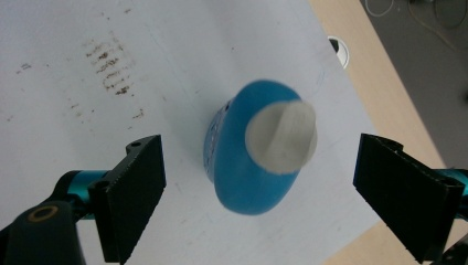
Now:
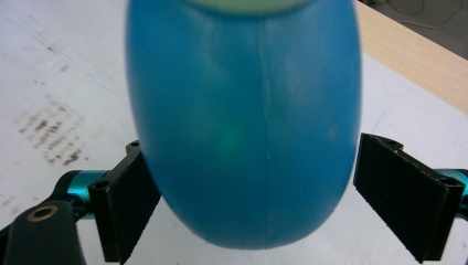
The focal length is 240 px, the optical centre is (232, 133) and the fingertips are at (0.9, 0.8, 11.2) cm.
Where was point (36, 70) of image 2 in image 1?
[104, 3]
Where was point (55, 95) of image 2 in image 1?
[116, 33]
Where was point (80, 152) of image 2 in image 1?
[128, 89]
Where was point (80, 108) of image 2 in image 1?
[134, 53]
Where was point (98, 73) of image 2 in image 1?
[154, 26]
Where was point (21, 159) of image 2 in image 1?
[85, 78]
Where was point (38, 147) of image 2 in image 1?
[98, 73]
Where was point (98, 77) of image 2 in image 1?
[153, 30]
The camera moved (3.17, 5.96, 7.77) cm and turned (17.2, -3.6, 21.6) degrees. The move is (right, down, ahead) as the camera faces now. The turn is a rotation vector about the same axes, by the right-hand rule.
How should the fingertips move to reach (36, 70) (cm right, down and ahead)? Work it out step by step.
Same point in image 1: (104, 3)
Lens distortion: small
Corrected for the turn = (104, 3) rotated by (-17.2, 3.6, -21.6) degrees = (110, 132)
Parallax in x = 110 − 36 = 74 px
Pixels from centre = 110 − 232 = -122 px
Depth = (focal length × move right − pixels from centre × move ahead) / parallax = (240 × 3.17 − (-122) × 7.77) / 74 = (760.8 − (-947.94)) / 74 = 1708.74 / 74 = 23.1 cm
Right of the camera ≈ -19.1 cm
Down from the camera ≈ -6.1 cm
Offset = (right, down, depth) − fingertips = (-19.1, -6.1, 23.1) − (0.9, 0.8, 11.2) = (-20.0, -6.9, 11.9) cm
If I closed now, would that point be between the fingertips? no
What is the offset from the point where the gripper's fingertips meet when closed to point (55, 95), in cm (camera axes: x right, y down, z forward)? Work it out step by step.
Same point in image 1: (116, 33)
Lens distortion: small
Corrected for the turn = (116, 33) rotated by (-17.2, 3.6, -21.6) degrees = (125, 152)
Parallax in x = 125 − 55 = 70 px
Pixels from centre = 125 − 232 = -107 px
Depth = (focal length × move right − pixels from centre × move ahead) / parallax = (240 × 3.17 − (-107) × 7.77) / 70 = (760.8 − (-831.39)) / 70 = 1592.19 / 70 = 22.7 cm
Right of the camera ≈ -16.9 cm
Down from the camera ≈ -3.6 cm
Offset = (right, down, depth) − fingertips = (-16.9, -3.6, 22.7) − (0.9, 0.8, 11.2) = (-17.8, -4.4, 11.5) cm
If I closed now, would that point be between the fingertips? no
